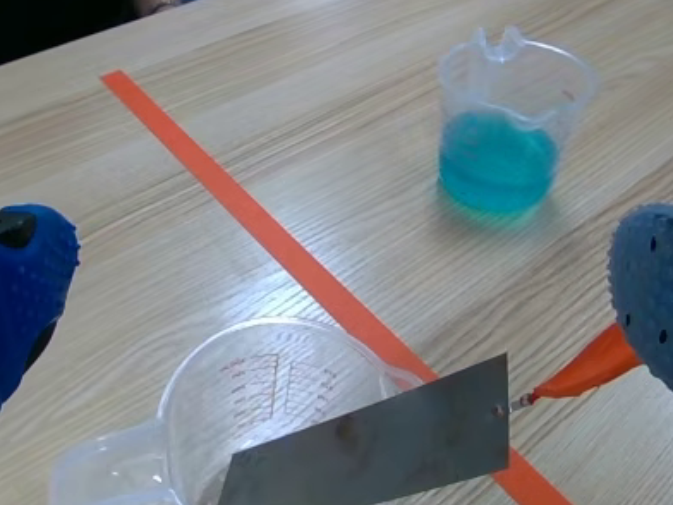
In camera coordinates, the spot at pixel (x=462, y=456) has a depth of 21.6 centimetres.
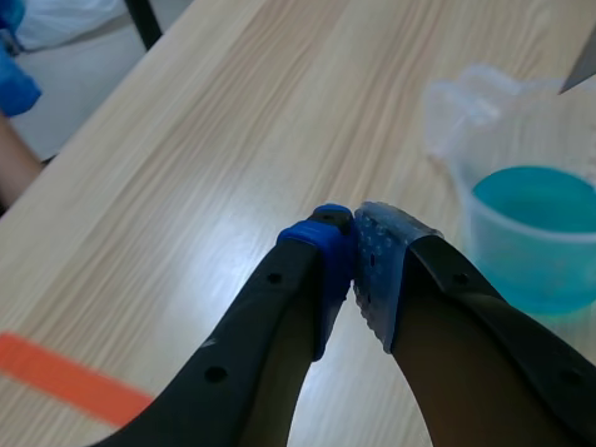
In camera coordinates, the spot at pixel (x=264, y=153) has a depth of 34.9 centimetres.
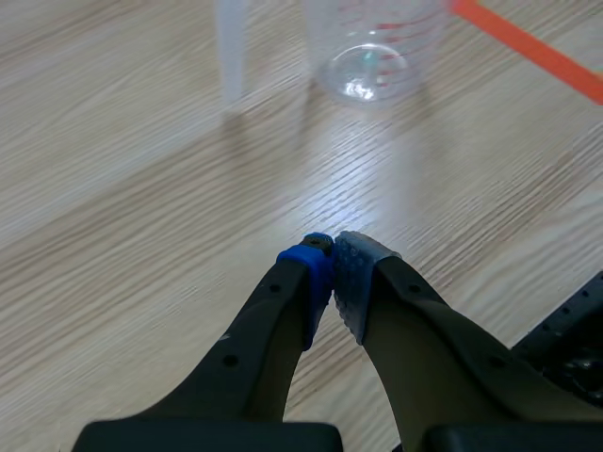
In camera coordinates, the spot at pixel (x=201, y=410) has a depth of 6.0 centimetres.
